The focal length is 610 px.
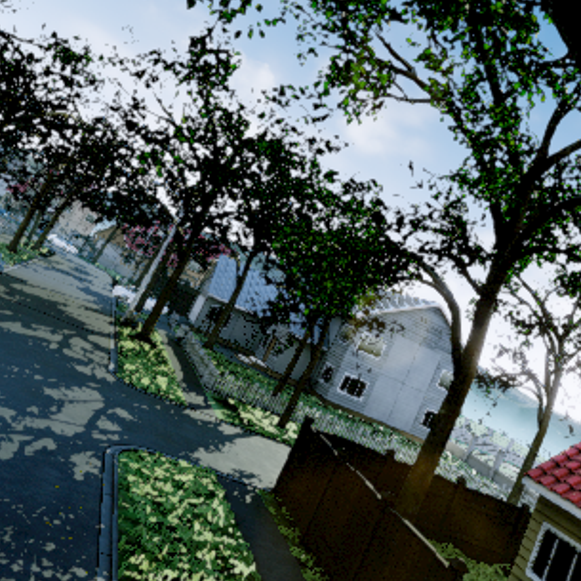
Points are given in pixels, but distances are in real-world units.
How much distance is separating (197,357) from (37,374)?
47.8 feet

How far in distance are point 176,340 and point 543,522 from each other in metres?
29.3

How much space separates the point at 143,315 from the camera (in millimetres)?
48585

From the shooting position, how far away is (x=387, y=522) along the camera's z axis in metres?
12.6

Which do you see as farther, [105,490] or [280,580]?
[105,490]

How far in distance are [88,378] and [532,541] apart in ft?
50.2

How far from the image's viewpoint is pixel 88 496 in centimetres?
1352

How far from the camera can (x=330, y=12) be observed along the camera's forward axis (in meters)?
12.0

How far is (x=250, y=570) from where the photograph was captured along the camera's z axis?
1268cm

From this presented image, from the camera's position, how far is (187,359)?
36836mm

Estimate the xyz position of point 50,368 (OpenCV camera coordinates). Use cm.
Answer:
(-757, 237, 2208)

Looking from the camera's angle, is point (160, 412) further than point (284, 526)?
Yes

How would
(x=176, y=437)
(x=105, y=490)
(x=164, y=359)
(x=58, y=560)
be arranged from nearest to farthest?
(x=58, y=560), (x=105, y=490), (x=176, y=437), (x=164, y=359)

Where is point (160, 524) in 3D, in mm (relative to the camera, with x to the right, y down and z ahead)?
(-2419, 4586, 13505)

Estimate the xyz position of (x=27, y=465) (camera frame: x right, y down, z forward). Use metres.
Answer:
(-5.04, 3.36, 13.75)

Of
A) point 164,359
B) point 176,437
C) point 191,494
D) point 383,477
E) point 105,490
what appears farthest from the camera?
point 164,359

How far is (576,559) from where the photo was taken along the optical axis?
48.9ft

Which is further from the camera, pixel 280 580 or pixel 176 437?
pixel 176 437

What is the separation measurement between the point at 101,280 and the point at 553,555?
5512 cm

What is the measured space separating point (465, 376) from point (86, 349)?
16851 millimetres

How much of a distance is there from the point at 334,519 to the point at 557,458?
680 centimetres

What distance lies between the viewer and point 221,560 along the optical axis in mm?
12900

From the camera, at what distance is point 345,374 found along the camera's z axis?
42.4 m
